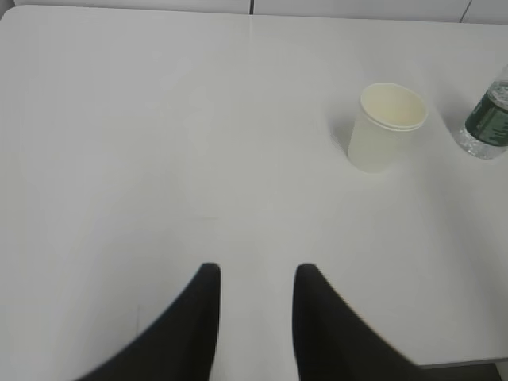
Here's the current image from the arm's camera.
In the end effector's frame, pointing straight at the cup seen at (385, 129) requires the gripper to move down.
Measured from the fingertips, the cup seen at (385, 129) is 33.8 centimeters away.
